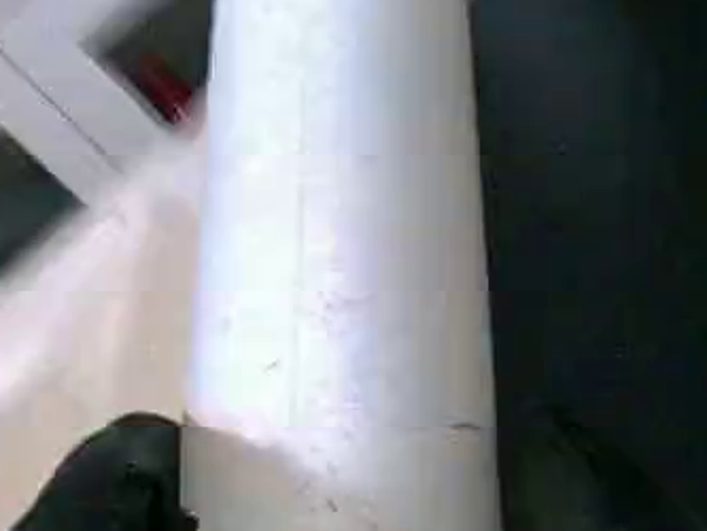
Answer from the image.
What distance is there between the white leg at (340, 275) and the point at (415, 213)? About 0.5in.
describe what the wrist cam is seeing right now A long pale cylindrical piece fills the middle of the frame, running top to bottom with a few small dark marks on it. The right side is mostly dark, and the left shows a blurry light surface with white framing above it. A black rounded shape pokes in at the bottom left.
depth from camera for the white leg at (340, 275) About 3.6in.
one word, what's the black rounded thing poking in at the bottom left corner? Gripper
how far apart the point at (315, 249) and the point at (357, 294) About 0.3in.
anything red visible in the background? Yes, there's a small blurry red patch near the upper left.
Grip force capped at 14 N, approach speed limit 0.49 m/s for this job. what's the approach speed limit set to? 0.49 m/s
